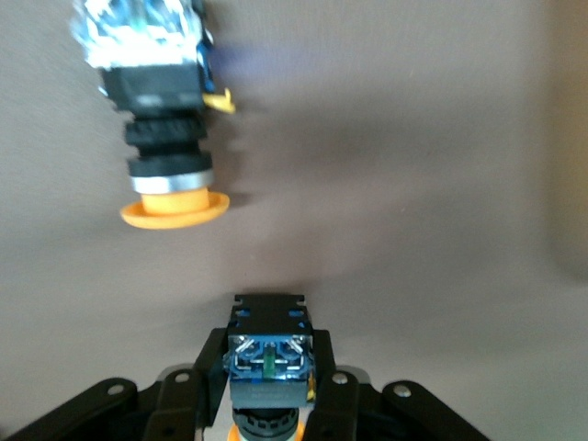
Give the pixel coordinates of a yellow-orange cap.
(175, 211)
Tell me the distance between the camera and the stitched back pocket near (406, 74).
I can't answer that: there isn't a stitched back pocket in the photo.
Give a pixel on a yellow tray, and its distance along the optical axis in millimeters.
I don't see any yellow tray in this image.
